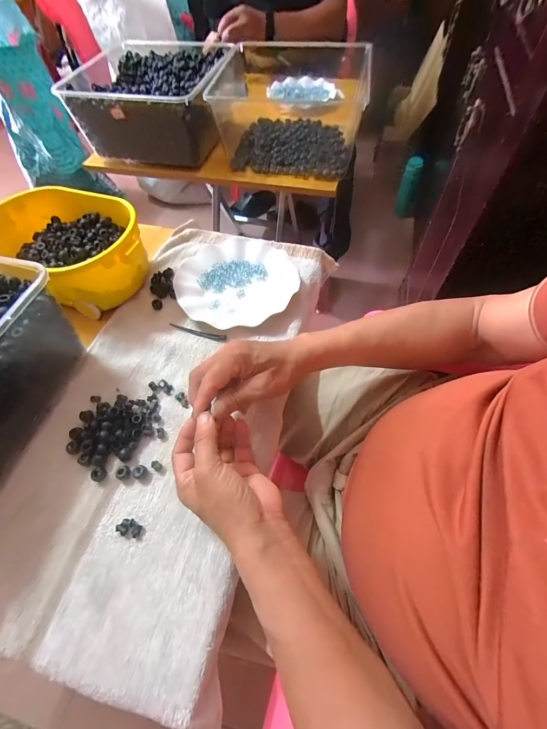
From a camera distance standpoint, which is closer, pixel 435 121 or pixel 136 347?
pixel 136 347

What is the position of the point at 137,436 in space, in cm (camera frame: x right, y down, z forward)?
(-16.3, 8.6, 38.6)

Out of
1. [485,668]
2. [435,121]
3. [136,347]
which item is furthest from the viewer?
[435,121]

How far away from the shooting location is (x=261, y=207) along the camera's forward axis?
56.42 inches

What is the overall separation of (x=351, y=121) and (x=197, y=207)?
2.861 ft

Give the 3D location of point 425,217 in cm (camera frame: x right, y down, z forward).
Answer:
(66.5, -64.3, 140.6)

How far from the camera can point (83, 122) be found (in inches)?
26.55

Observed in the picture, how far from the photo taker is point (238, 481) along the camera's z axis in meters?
0.280

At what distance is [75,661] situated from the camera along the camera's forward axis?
28.2 cm

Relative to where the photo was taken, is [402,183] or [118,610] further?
[402,183]

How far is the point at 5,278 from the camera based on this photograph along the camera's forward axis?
36.0cm

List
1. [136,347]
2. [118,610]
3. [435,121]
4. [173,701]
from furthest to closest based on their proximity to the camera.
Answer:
1. [435,121]
2. [136,347]
3. [118,610]
4. [173,701]

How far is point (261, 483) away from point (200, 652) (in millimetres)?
152

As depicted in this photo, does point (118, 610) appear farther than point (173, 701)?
Yes

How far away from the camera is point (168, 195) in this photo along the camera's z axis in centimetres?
147.4

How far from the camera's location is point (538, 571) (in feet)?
0.622

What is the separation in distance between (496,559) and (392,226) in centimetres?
152.9

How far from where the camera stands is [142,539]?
33.4 cm

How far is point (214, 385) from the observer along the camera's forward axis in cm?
32.0

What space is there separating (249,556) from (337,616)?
8.8 centimetres

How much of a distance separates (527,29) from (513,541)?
0.676 meters

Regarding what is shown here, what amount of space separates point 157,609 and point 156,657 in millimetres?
34

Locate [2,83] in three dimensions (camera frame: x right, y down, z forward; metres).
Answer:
(-0.867, -0.900, 1.030)
